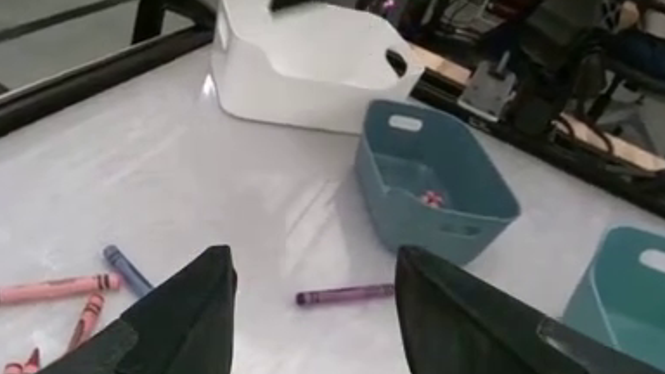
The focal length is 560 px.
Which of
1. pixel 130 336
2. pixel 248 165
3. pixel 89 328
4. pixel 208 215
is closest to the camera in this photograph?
pixel 130 336

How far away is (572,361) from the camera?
6.7 cm

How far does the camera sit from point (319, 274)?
15.77 inches

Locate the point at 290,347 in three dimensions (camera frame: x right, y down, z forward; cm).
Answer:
(-2.6, 9.6, 33.9)

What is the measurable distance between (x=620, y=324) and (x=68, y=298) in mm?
420

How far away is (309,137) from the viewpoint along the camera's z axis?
551 millimetres

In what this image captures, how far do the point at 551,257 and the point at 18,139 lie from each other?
0.463 m

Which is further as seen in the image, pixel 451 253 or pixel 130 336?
pixel 451 253

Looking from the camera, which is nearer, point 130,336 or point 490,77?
point 130,336

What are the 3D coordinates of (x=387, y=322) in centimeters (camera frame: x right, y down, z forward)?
(3.5, 9.1, 38.8)

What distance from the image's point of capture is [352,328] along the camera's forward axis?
37.1 cm

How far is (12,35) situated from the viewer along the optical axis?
6.289 ft

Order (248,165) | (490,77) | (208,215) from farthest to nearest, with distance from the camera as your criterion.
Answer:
1. (490,77)
2. (248,165)
3. (208,215)

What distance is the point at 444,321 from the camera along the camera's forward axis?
0.086m

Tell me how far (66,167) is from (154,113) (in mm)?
116

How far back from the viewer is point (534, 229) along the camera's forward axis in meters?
0.564

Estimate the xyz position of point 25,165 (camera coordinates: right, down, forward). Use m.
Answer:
(-0.219, -0.015, 0.375)

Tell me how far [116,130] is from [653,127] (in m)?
3.487

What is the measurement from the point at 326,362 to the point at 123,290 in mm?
129

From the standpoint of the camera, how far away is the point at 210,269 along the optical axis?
0.305 feet

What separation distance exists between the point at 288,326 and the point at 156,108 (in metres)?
0.251

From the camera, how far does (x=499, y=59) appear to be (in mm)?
710

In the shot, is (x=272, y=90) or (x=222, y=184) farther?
(x=272, y=90)
